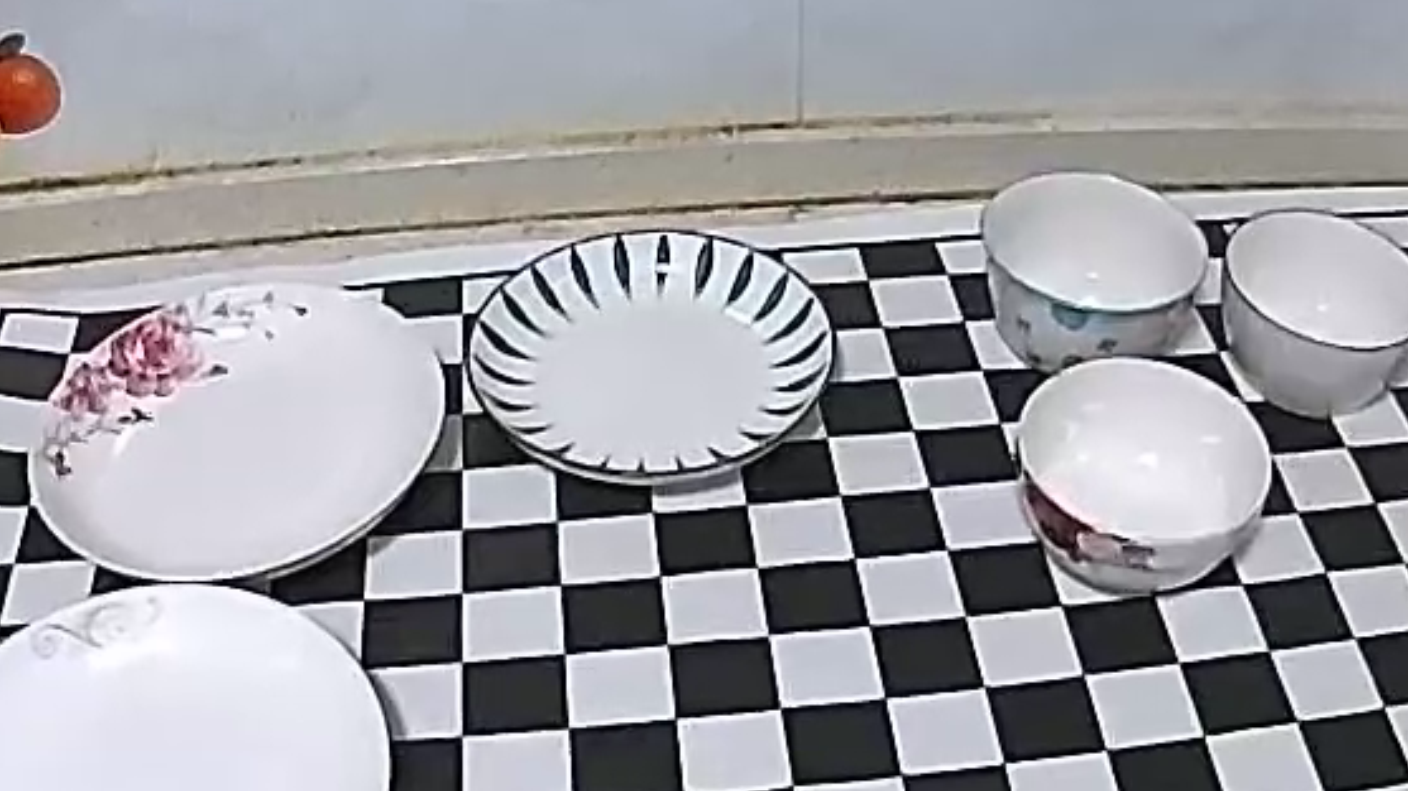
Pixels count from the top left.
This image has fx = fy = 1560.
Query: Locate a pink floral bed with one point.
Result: No pink floral bed in view, so I can't say.
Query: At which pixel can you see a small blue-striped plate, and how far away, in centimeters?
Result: column 650, row 355, 77.5 centimeters
